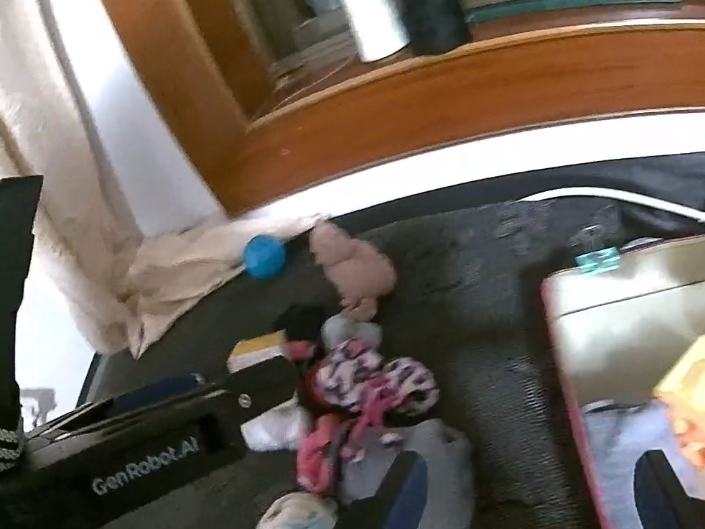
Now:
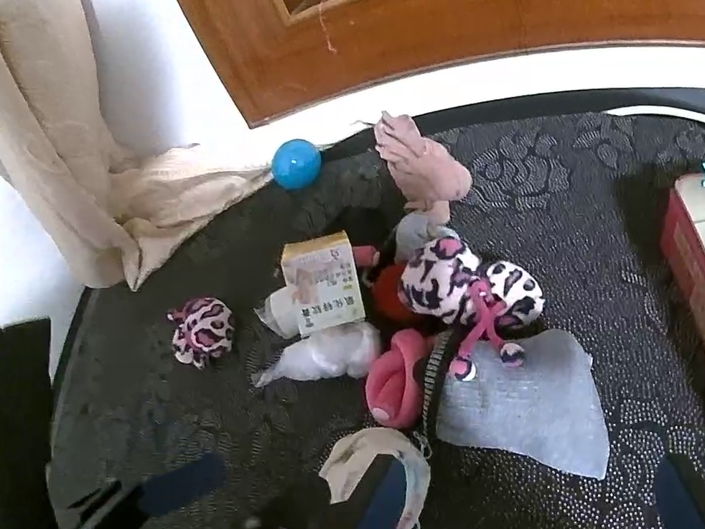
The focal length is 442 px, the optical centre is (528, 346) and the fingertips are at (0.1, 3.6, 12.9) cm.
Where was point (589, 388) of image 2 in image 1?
[453, 471]
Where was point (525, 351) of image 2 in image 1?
[401, 439]
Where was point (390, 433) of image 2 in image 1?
[310, 497]
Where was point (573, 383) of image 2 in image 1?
[432, 468]
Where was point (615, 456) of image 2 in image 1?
[480, 528]
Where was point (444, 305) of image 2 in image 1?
[348, 398]
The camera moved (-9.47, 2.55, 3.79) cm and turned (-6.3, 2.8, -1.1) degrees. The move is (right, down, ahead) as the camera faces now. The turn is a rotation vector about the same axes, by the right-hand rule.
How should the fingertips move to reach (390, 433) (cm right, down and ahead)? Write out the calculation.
In image 1: (310, 497)
Lens distortion: too large to triangulate
Estimated depth ≈ 24.0 cm
Right of the camera ≈ -7.9 cm
Down from the camera ≈ 5.0 cm
From the fingertips = (right, down, depth) − fingertips = (-7.9, 5.0, 24.0) − (0.1, 3.6, 12.9) = (-8.0, 1.4, 11.1) cm
Between the fingers? no
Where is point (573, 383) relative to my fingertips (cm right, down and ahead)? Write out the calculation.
In image 1: (432, 468)
Lens distortion: small
Corrected for the turn = (432, 468) rotated by (6.3, -2.8, 1.1) degrees = (410, 416)
Shift in x = 410 − 573 = -163 px
Pixels from centre = 410 − 528 = -118 px
Depth = (focal length × move right − pixels from centre × move ahead) ÷ shift = (442 × (-9.47) − (-118) × 3.79) ÷ (-163) = (-4185.74 − (-447.22)) ÷ (-163) = -3738.52 ÷ (-163) = 22.9 cm
Right of the camera = (x − centre x) × depth ÷ focal length = (573 − 528) × 22.9 ÷ 442 = 2.3 cm
Down from the camera = (y − centre y) × depth ÷ focal length = (383 − 346) × 22.9 ÷ 442 = 1.9 cm
From the fingertips = (right, down, depth) − fingertips = (2.3, 1.9, 22.9) − (0.1, 3.6, 12.9) = (2.2, -1.7, 10.0) cm
Between the fingers? no
